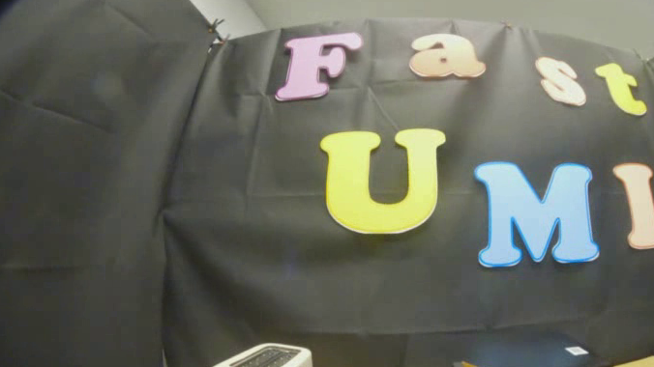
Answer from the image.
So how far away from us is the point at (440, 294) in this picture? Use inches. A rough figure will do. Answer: Roughly 27in.
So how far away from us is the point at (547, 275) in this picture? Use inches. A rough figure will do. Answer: Roughly 25in.
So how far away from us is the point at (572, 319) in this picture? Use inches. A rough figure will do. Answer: Roughly 22in.
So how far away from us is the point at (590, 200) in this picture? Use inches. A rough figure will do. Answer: Roughly 26in.
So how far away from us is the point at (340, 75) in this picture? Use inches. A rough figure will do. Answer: Roughly 41in.
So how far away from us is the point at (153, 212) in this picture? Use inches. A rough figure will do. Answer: Roughly 33in.
